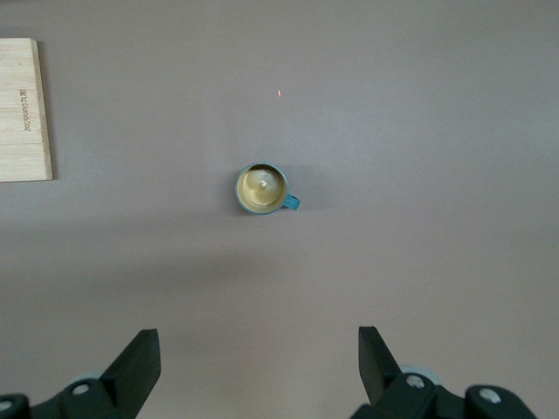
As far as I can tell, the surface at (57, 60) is 58 cm from the camera.
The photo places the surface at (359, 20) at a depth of 59 cm.
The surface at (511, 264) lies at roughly 64 cm from the camera.
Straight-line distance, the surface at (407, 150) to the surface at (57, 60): 64 cm.
